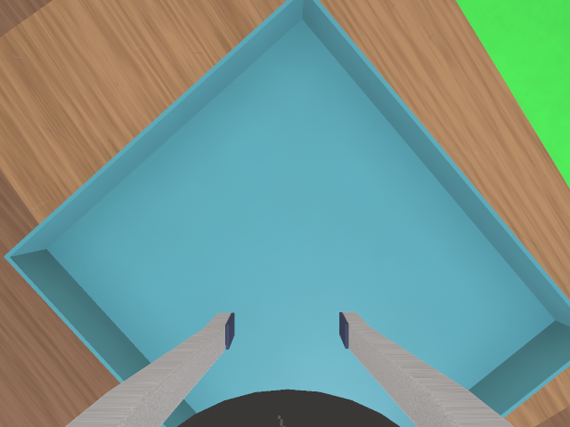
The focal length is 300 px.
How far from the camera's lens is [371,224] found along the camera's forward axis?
0.229 metres

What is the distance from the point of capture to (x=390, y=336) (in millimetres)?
234

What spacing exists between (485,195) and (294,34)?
7.54 inches

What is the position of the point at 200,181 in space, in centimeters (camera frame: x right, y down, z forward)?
(-6.5, -2.4, 22.8)

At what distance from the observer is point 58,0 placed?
0.736 feet

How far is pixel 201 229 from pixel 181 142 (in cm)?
6.9

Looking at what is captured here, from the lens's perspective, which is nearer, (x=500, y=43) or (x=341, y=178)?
(x=341, y=178)

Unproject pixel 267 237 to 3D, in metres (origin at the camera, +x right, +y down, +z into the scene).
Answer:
(-0.013, 0.019, 0.230)

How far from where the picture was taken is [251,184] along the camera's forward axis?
0.748 ft

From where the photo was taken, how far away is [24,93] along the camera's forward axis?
0.229 metres

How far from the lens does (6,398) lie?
243 millimetres

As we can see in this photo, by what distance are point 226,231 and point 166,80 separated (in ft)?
0.410

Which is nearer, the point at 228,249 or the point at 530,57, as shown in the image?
the point at 228,249

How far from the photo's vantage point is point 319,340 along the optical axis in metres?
0.234

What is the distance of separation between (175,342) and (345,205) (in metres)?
0.172

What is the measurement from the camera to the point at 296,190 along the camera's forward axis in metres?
0.228
